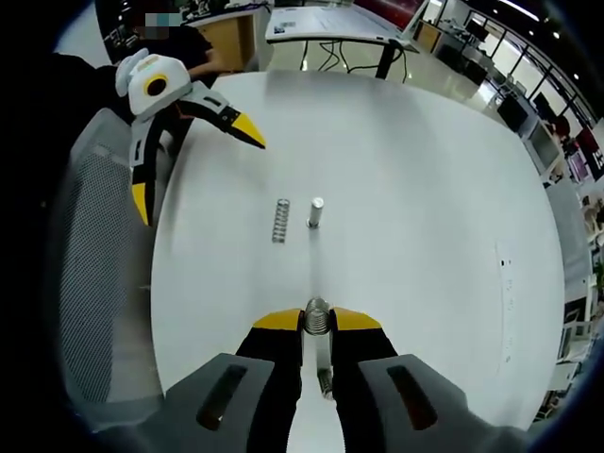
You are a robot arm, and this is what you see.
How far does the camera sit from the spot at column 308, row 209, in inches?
9.8
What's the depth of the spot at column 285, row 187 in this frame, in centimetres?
25.8
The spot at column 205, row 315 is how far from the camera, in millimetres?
191
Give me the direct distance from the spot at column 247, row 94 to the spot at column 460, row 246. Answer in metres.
0.478
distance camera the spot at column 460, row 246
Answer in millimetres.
241
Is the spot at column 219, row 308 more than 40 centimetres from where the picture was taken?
No.
